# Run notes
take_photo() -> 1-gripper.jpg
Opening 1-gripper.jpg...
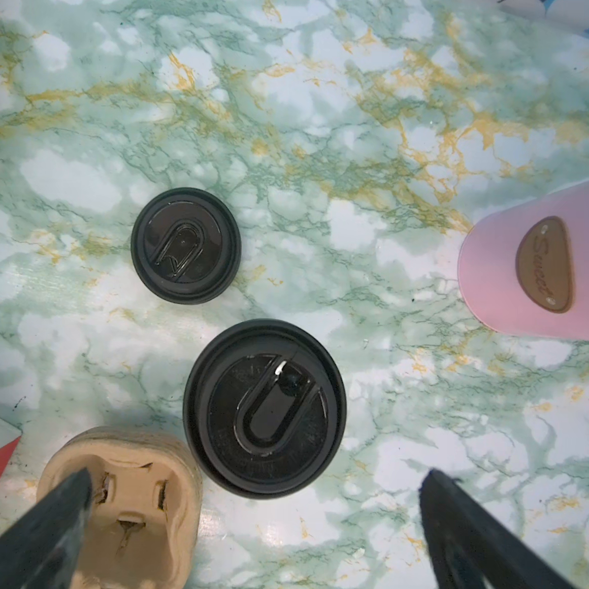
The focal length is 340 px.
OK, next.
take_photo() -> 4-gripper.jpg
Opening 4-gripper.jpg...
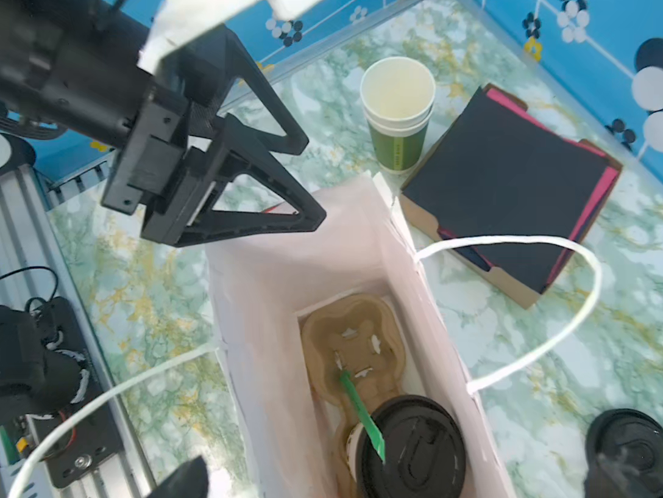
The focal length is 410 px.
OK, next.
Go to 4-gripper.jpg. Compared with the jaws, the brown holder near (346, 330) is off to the left.
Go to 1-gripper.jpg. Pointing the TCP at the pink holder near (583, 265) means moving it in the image up.
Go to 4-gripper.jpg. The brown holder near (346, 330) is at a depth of 47 cm.
